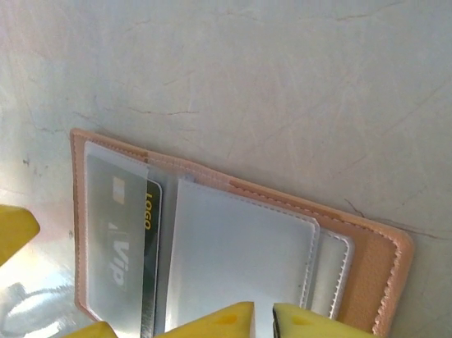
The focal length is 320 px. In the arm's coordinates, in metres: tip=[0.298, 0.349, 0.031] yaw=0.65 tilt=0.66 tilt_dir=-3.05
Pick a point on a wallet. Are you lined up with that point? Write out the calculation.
Wallet: at (212, 239)
Going straight down, the gripper lands at: (291, 298)
Gap right in the picture ≈ -0.034 m
Gap up in the picture ≈ 0.015 m
Picture right, in the arm's axes = (cos(yaw), sin(yaw)) = (cos(0.65), sin(0.65)) = (0.796, 0.605)
Picture up, in the arm's axes = (-sin(yaw), cos(yaw)) = (-0.605, 0.796)
Move = gap right × picture right + gap up × picture up = -0.034 × (0.796, 0.605) + 0.015 × (-0.605, 0.796) = (-0.036, -0.009) m
Target = tip + move = (0.298, 0.349) + (-0.036, -0.009) = (0.262, 0.340) m
Distance to move = √((-0.036)² + (-0.009)²) = 0.037 m
Lined up (within 0.02 m)? 0.037 ≥ 0.02, so no
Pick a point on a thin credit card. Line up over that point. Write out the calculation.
Thin credit card: at (154, 192)
Going straight down, the gripper lands at: (291, 298)
Gap right in the picture ≈ -0.064 m
Gap up in the picture ≈ 0.032 m
Picture right, in the arm's axes = (cos(yaw), sin(yaw)) = (cos(0.65), sin(0.65)) = (0.796, 0.605)
Picture up, in the arm's axes = (-sin(yaw), cos(yaw)) = (-0.605, 0.796)
Move = gap right × picture right + gap up × picture up = -0.064 × (0.796, 0.605) + 0.032 × (-0.605, 0.796) = (-0.070, -0.013) m
Target = tip + move = (0.298, 0.349) + (-0.070, -0.013) = (0.228, 0.336) m
Distance to move = √((-0.070)² + (-0.013)²) = 0.071 m
Lined up before the move (within 0.02 m)? 0.071 ≥ 0.02, so no
